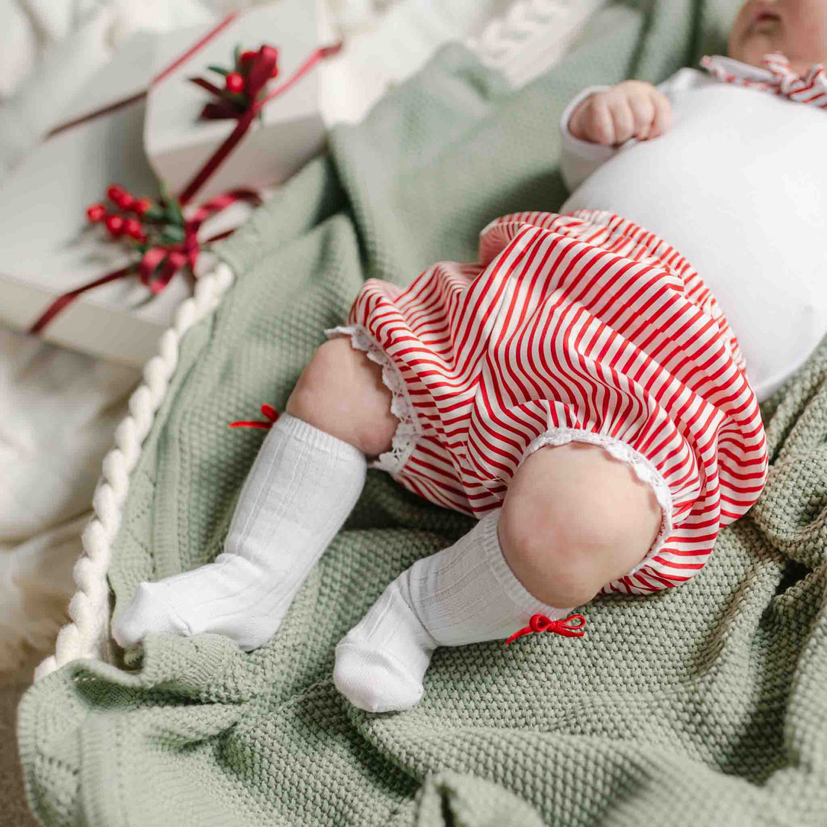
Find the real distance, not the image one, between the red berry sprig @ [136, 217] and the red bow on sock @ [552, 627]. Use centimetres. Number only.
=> 37.7
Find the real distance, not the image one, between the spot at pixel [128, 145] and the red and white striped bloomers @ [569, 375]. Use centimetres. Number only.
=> 38.3
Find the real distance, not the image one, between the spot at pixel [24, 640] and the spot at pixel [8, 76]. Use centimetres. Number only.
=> 40.5
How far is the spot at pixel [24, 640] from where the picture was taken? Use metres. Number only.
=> 0.793
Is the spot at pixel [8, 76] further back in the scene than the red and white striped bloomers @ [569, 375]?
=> yes
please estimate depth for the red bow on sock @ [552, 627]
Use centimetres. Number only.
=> 61.5
